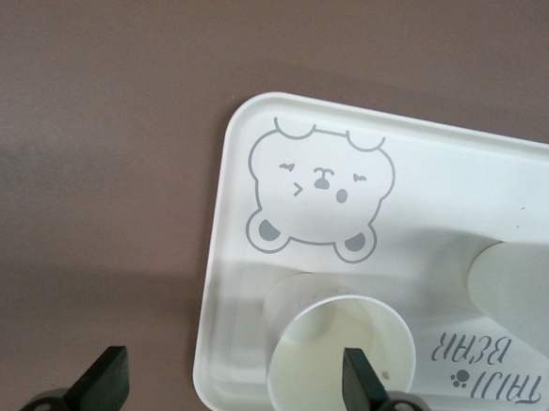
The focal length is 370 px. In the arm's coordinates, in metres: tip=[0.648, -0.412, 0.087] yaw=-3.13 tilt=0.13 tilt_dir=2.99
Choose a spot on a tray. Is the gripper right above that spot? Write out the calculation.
Tray: pixel (383, 201)
Spot straight below the gripper: (226, 306)
Error right in the picture ≈ 0.113 m
Error up in the picture ≈ 0.069 m
Picture right, in the arm's axes = (cos(yaw), sin(yaw)) = (cos(-3.13), sin(-3.13)) = (-1.000, -0.012)
Picture up, in the arm's axes = (-sin(yaw), cos(yaw)) = (0.012, -1.000)
Move = error right * picture right + error up * picture up = 0.113 * (-1.000, -0.012) + 0.069 * (0.012, -1.000) = (-0.112, -0.070) m
Target = tip + move = (0.648, -0.412) + (-0.112, -0.070) = (0.536, -0.482) m
Distance to move = sqrt((-0.112)^2 + (-0.070)^2) = 0.132 m
Lined up (within 0.02 m)? 0.132 >= 0.02, so no
